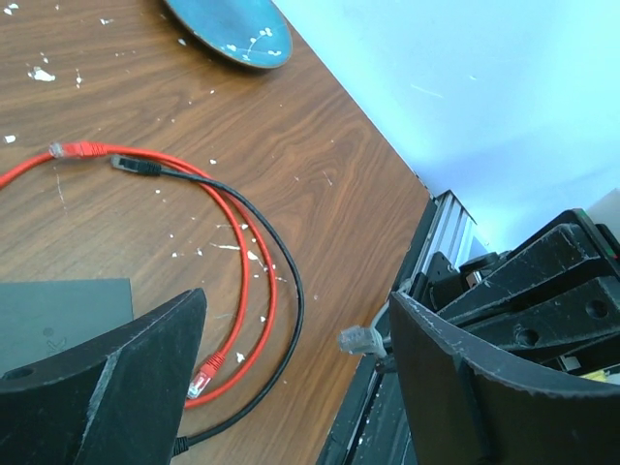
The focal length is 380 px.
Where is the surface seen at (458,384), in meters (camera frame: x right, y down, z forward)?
(0.030, 0.031, 0.078)

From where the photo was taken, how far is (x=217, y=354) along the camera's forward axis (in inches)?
13.05

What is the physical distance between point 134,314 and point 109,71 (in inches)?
10.25

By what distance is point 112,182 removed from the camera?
34.5 cm

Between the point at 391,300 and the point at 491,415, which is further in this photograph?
the point at 391,300

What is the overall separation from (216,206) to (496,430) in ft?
1.238

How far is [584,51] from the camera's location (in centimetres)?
57.0

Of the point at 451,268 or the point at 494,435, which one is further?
the point at 451,268

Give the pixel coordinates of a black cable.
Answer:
[136, 165]

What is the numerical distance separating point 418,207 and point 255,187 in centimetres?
35.3

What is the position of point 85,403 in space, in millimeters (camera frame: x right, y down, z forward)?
(-44, 32, 70)

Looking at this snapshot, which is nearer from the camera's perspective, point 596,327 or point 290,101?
point 596,327

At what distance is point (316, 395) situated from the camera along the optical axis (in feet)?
1.282

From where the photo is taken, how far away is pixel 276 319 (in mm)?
398

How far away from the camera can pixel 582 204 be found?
0.691 meters

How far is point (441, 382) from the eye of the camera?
0.088 m

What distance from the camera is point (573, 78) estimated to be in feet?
1.948

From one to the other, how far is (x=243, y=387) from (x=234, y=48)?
0.442 meters
